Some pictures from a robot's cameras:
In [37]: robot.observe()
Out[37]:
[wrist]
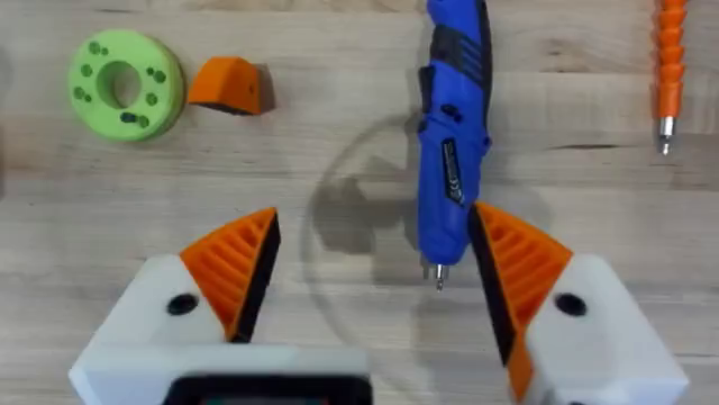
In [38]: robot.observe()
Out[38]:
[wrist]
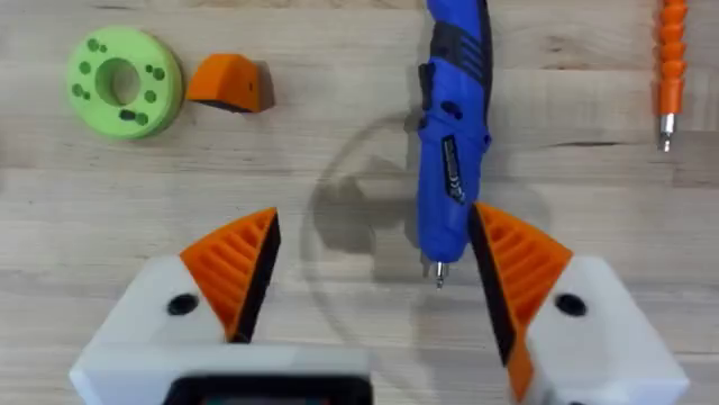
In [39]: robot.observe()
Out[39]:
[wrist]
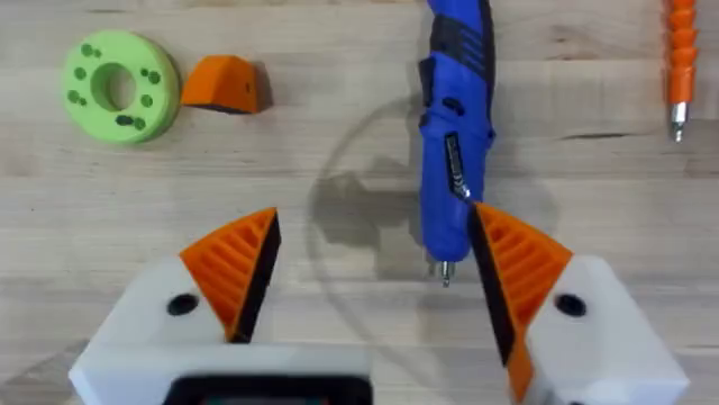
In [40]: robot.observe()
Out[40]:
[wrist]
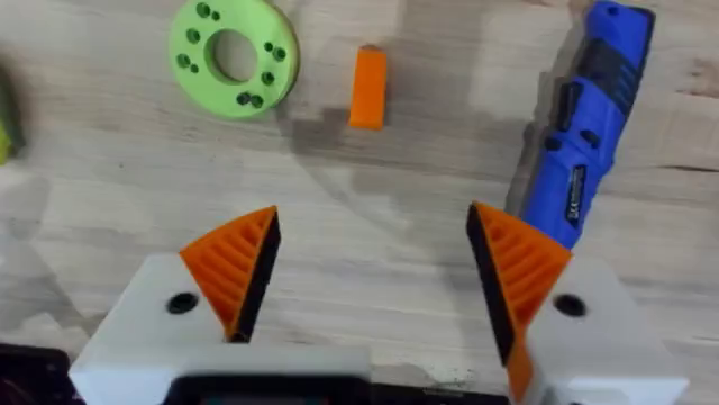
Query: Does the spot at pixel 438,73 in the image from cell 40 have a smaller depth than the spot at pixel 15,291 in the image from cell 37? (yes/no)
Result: Yes.
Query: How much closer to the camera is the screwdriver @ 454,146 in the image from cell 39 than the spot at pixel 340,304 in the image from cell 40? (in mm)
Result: 115 mm.
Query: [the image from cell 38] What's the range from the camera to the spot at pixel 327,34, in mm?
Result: 338 mm.
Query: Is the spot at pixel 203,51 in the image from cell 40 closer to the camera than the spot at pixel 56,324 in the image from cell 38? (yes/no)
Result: Yes.
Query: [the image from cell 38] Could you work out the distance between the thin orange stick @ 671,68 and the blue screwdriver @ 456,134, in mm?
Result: 176 mm.
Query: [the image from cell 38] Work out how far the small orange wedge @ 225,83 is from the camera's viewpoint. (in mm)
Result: 273 mm.
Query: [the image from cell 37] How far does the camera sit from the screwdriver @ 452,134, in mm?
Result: 300 mm.
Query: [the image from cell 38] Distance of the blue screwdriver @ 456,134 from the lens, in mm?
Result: 299 mm.
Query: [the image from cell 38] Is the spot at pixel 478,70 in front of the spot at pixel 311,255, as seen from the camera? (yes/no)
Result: Yes.
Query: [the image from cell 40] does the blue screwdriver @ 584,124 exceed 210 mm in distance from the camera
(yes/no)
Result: Yes.
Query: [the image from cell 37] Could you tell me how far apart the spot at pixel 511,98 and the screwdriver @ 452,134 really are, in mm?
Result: 75 mm.
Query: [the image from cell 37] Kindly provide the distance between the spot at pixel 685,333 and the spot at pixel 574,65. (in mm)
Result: 243 mm.
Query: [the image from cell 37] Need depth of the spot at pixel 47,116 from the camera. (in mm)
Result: 360 mm.
